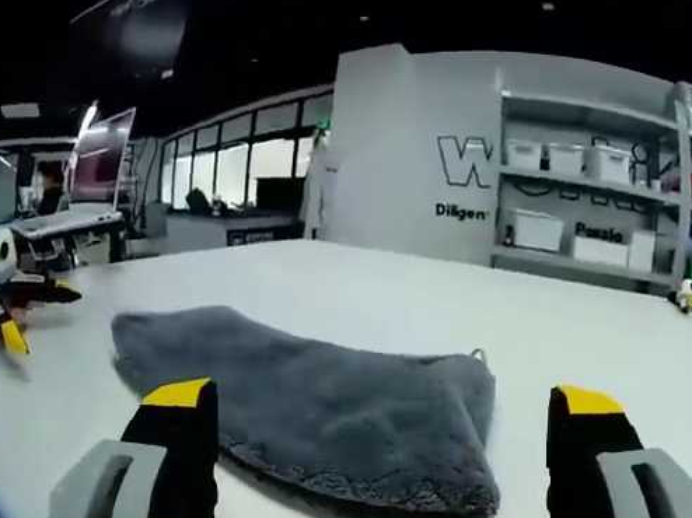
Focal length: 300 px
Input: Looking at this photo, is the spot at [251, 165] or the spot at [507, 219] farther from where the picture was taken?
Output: The spot at [251, 165]
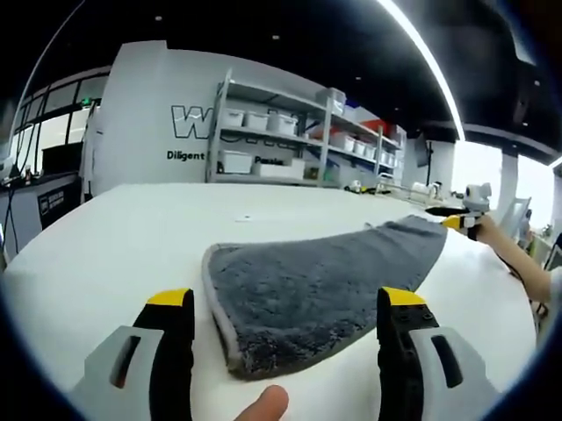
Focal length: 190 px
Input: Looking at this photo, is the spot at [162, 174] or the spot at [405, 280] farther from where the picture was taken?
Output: The spot at [162, 174]
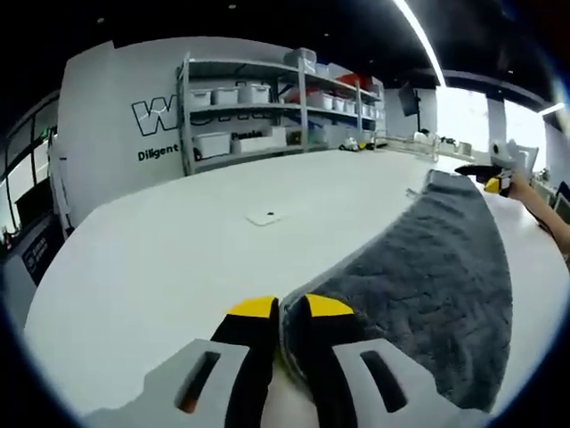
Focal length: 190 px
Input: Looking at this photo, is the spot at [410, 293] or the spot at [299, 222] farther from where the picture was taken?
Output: The spot at [299, 222]
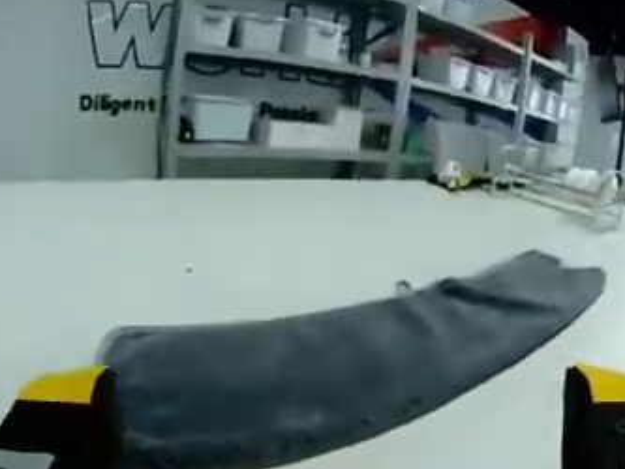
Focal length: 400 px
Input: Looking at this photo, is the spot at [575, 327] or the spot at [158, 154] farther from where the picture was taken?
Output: The spot at [158, 154]
